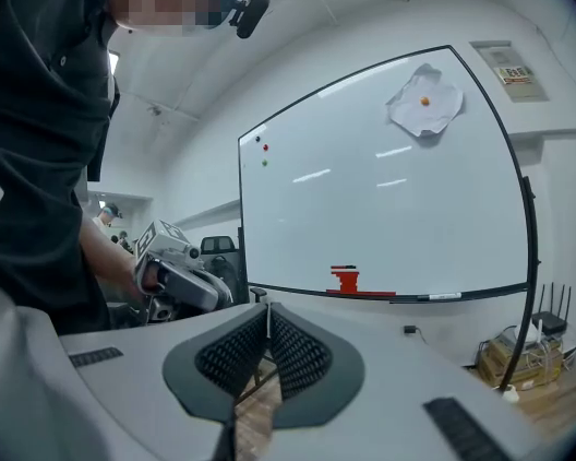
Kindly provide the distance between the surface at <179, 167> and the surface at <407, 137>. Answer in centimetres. roughly 313.1 centimetres
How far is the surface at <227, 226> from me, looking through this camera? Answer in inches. roughly 69.6 inches
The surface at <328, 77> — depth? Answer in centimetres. roughly 102.7 centimetres
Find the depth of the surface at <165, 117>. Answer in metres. roughly 1.866 metres
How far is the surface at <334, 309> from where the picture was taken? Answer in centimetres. roughly 111.6 centimetres
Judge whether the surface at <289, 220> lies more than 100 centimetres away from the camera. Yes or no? no
